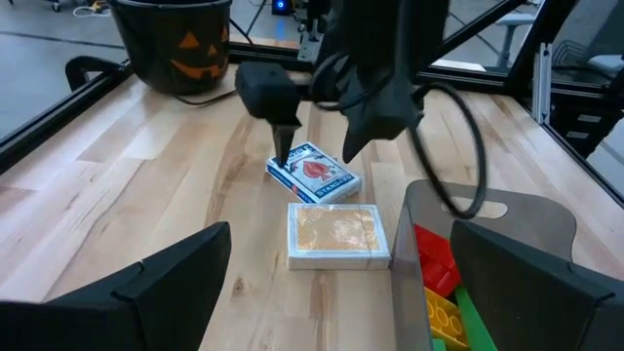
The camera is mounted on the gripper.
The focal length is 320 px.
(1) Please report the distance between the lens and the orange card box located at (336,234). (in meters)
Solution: 0.297m
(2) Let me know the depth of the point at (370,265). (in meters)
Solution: 0.286m
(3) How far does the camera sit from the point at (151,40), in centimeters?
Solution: 42.9cm
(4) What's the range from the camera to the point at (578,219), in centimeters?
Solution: 36.5cm
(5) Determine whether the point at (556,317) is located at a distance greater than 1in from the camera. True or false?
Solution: true
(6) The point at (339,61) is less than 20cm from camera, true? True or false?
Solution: false
